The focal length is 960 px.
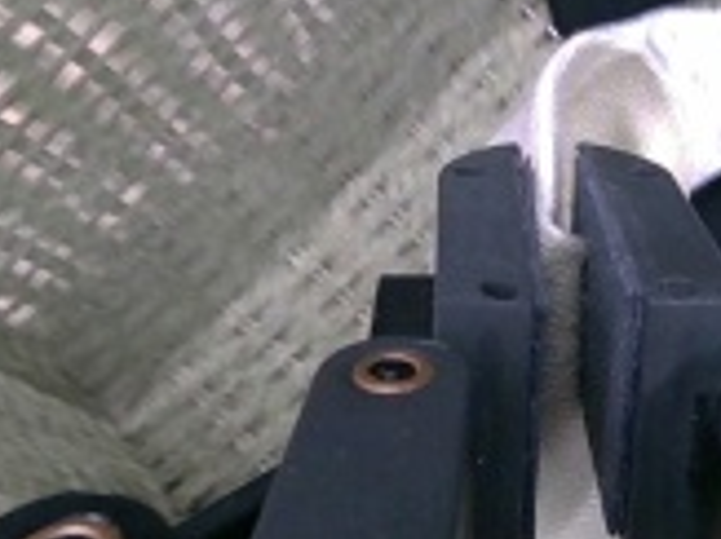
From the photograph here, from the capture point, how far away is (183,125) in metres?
0.293

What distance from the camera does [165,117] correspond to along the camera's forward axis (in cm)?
28.3

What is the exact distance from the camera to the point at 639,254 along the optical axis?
91mm

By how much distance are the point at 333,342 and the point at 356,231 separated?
0.035 metres

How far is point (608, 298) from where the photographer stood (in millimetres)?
93

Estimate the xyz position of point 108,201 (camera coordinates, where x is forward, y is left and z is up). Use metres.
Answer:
(0.292, 0.072, 0.020)

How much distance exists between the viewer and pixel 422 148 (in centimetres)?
30.3

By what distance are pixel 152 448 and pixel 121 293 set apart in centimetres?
5.0

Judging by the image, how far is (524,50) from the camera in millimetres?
301

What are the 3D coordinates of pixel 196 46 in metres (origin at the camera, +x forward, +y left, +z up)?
(0.271, 0.044, 0.062)

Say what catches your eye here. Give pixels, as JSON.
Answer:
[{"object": "cream sock", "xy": [563, 121]}]

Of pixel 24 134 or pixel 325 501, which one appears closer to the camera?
pixel 325 501

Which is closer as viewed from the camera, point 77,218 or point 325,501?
point 325,501

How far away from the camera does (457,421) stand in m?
0.072

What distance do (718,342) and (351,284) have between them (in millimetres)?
218

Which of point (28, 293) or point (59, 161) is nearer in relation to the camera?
point (59, 161)

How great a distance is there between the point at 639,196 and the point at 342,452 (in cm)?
5.5

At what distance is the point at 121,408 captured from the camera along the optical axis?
308 millimetres
